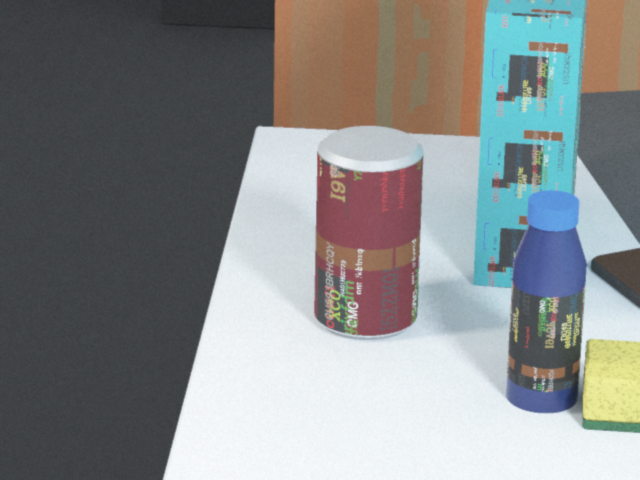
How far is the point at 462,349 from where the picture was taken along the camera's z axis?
1.631 metres

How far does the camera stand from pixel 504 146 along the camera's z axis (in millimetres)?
1671

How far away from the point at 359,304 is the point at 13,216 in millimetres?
1998

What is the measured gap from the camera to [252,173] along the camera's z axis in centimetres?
187.9

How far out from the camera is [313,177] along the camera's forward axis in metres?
1.875

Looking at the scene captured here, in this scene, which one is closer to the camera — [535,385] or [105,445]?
[535,385]

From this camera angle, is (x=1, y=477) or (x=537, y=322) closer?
(x=537, y=322)

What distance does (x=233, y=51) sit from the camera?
4.174 m

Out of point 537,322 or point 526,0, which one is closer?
point 537,322

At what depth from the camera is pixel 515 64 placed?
1.647 metres

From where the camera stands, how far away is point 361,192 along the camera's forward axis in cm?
159.4

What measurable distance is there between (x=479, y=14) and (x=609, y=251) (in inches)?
18.37

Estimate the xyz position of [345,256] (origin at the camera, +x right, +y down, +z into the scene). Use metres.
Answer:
(0.016, 0.010, 1.615)

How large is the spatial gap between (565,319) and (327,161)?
7.18 inches

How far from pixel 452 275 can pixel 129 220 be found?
6.139ft

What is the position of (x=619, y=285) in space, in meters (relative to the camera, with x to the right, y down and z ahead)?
(0.196, 0.030, 1.704)

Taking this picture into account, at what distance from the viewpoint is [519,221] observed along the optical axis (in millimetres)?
1691

